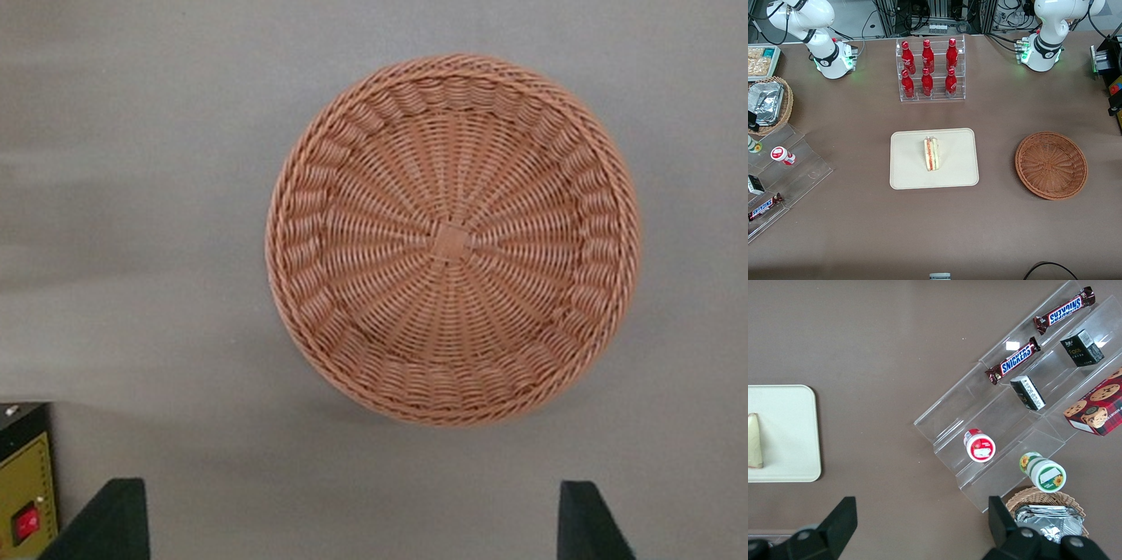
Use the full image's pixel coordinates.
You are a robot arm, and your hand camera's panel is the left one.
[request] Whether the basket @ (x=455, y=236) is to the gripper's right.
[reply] yes
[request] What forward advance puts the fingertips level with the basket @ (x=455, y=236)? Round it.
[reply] about 17 inches
